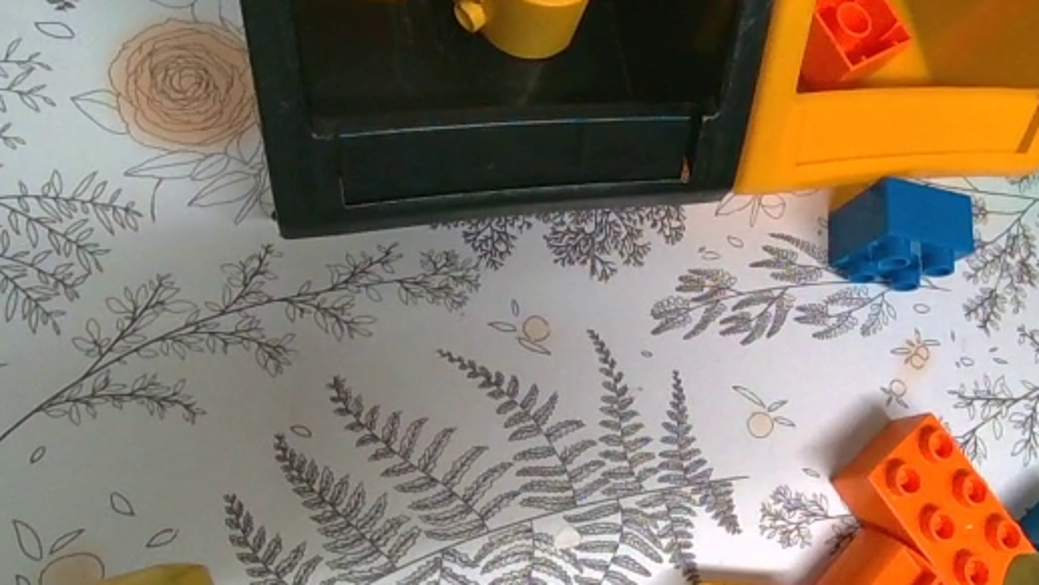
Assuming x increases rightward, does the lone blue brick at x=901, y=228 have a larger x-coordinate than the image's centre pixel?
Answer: yes
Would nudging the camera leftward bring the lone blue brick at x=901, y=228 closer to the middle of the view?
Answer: no
